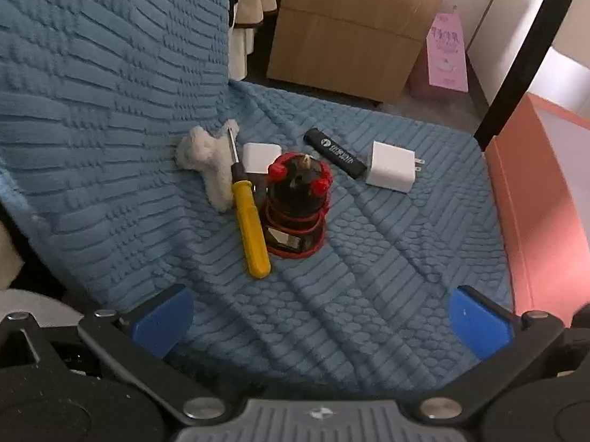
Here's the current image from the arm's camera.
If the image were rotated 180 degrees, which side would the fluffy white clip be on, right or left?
right
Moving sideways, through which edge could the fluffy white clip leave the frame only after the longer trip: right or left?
right
